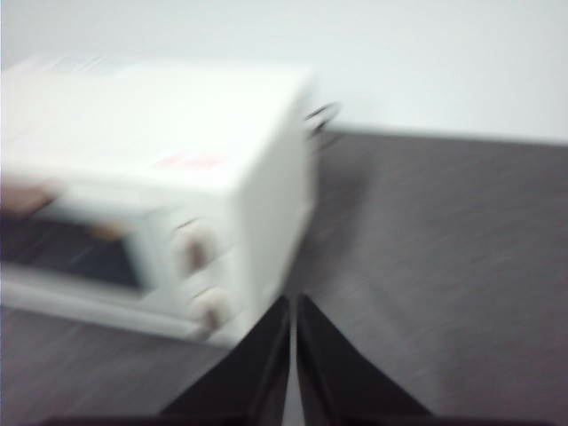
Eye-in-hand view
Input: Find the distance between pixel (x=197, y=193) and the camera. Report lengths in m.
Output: Depth: 0.269 m.
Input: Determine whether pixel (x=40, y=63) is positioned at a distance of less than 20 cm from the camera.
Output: no
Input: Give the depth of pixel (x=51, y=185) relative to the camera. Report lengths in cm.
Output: That's 29.9 cm.
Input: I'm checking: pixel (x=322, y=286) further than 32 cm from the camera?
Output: yes
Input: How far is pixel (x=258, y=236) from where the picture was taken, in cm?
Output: The depth is 33.1 cm.
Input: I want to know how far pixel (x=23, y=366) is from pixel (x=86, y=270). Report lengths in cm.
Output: Somewhere around 12.7 cm.
